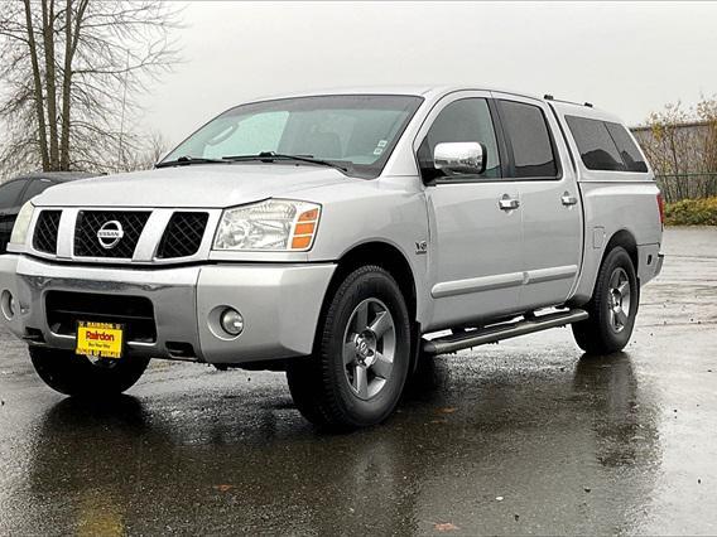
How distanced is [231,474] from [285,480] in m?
0.28

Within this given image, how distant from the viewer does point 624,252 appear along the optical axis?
8.45 metres

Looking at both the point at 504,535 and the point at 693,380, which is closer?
the point at 504,535

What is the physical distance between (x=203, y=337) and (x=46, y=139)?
25.7 metres

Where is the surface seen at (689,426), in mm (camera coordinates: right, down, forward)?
(1804, 862, 5755)

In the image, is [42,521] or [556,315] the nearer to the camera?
[42,521]

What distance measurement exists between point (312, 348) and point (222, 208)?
820 mm

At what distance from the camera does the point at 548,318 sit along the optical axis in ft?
24.4

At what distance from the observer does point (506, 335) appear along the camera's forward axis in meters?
6.82

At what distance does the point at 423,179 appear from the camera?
609cm

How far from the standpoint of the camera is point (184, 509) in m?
4.25

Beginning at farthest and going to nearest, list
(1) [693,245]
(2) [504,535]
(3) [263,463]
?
(1) [693,245]
(3) [263,463]
(2) [504,535]

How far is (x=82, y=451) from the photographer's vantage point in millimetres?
5212

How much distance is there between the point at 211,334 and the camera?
5.09m

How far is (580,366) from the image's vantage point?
7.84 m

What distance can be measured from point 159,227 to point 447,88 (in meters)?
2.34

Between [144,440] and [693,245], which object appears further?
[693,245]

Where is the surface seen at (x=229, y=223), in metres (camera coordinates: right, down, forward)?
(-0.63, -0.22, 5.15)

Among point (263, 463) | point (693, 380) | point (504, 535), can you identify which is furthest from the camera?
point (693, 380)

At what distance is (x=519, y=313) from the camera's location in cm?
713

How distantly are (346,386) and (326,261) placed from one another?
66 cm

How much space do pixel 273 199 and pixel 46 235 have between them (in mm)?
1413

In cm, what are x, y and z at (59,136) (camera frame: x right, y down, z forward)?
(-829, -366, 2927)
